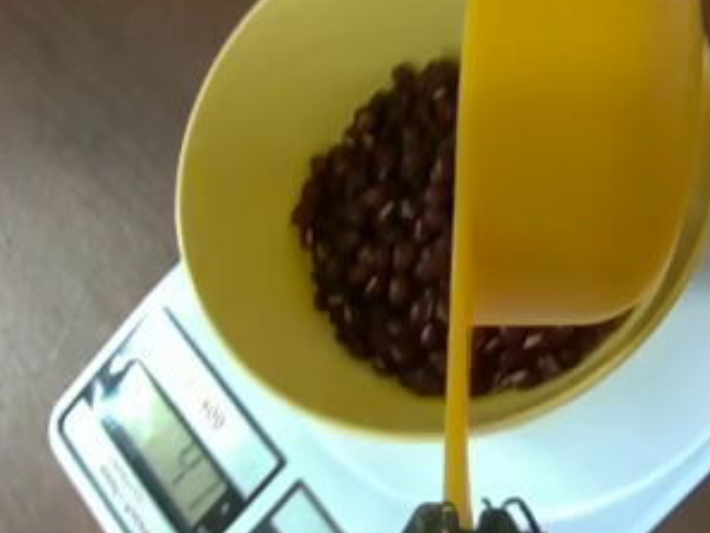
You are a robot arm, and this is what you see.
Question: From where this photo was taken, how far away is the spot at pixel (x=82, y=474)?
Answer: 25.8 cm or so.

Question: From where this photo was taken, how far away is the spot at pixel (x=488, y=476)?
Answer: 18.9 cm or so.

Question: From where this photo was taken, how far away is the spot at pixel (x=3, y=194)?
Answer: 32.1 cm or so.

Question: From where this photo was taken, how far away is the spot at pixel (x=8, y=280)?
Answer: 31.0 cm or so.

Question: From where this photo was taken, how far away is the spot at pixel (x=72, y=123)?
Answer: 31.8 cm or so.

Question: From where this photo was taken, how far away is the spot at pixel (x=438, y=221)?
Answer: 19.4 cm or so.

